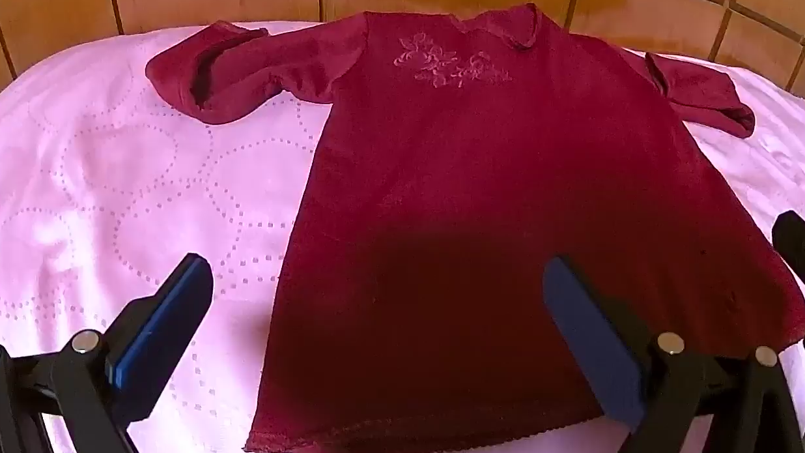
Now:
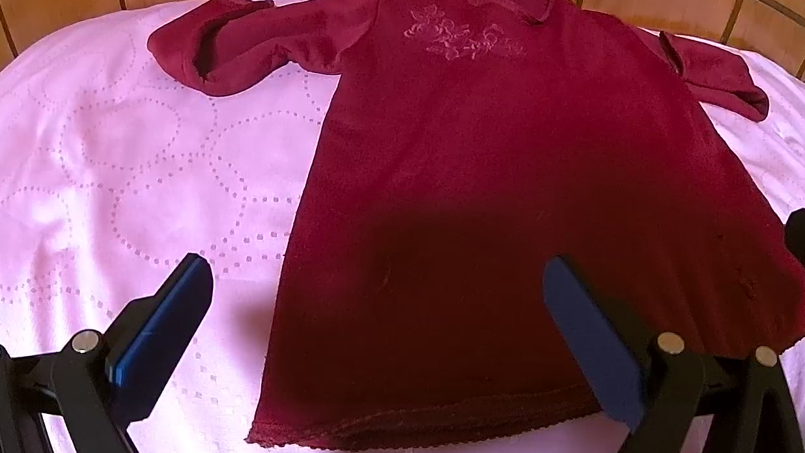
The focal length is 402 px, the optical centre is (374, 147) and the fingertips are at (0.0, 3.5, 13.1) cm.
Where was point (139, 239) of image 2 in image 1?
[139, 260]
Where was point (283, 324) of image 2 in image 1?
[278, 340]
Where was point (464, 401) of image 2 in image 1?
[448, 411]
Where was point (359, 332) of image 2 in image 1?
[350, 348]
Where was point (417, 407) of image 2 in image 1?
[404, 417]
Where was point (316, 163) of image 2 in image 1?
[309, 189]
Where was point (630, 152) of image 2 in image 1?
[612, 174]
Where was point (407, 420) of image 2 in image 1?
[394, 428]
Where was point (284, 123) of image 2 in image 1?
[278, 151]
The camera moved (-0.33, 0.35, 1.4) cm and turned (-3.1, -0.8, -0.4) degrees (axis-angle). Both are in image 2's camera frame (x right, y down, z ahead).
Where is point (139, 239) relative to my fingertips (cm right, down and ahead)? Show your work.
Match in image 1: (139, 260)
Lens distortion: too large to triangulate
Depth by eye ≈ 23.2 cm
Right of the camera ≈ -15.8 cm
Down from the camera ≈ 6.2 cm
Offset = (right, down, depth) - fingertips = (-15.8, 6.2, 23.2) - (0.0, 3.5, 13.1) = (-15.8, 2.7, 10.1) cm
Between the fingers? no
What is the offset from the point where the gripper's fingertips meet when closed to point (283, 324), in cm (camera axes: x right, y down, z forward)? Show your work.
Match in image 1: (278, 340)
Lens distortion: too large to triangulate
Depth by eye ≈ 19.4 cm
Right of the camera ≈ -4.8 cm
Down from the camera ≈ 9.3 cm
Offset = (right, down, depth) - fingertips = (-4.8, 9.3, 19.4) - (0.0, 3.5, 13.1) = (-4.8, 5.8, 6.3) cm
Between the fingers? no
